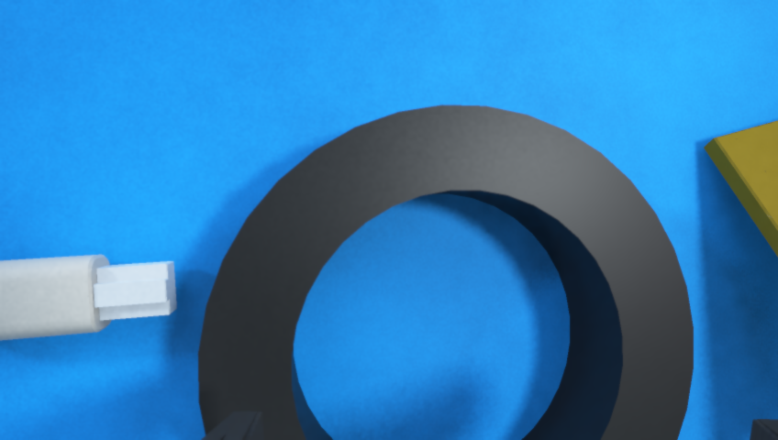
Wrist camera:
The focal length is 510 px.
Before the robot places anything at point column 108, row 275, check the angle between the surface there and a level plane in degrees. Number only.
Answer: 0
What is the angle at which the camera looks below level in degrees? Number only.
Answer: 80
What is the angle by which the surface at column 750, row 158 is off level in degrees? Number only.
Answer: 27
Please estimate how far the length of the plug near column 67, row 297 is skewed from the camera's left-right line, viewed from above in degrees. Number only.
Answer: 3
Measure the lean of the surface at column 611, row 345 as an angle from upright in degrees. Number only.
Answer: 0
